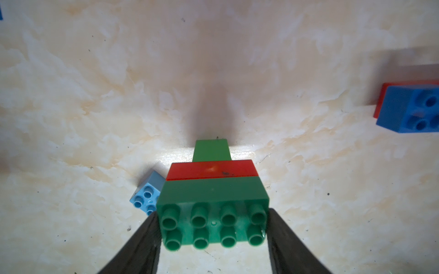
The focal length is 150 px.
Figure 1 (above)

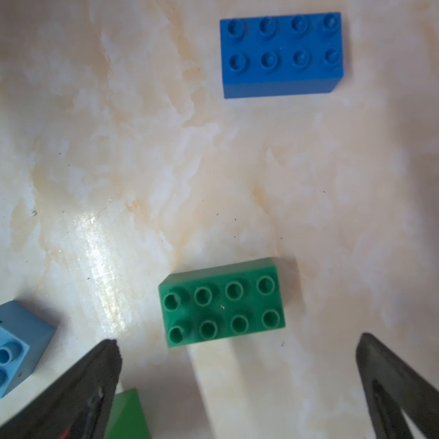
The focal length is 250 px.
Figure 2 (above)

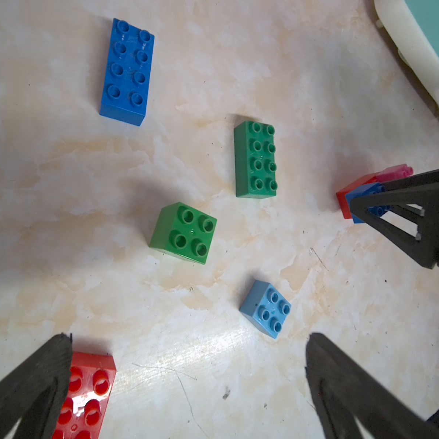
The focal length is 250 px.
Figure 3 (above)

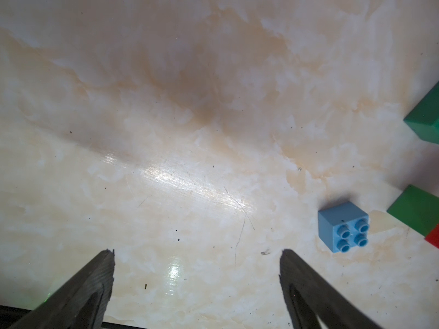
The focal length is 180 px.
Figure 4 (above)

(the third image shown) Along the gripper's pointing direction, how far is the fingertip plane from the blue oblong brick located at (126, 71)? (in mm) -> The blue oblong brick located at (126, 71) is 140 millimetres ahead.
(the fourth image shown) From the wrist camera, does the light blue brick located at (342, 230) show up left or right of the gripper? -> right
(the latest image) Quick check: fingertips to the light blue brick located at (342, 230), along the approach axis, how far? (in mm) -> The light blue brick located at (342, 230): 50 millimetres.
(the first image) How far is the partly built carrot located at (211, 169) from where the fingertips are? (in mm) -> Around 29 millimetres, I'd say.
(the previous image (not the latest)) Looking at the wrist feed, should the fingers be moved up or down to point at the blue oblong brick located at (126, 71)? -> Should be up.
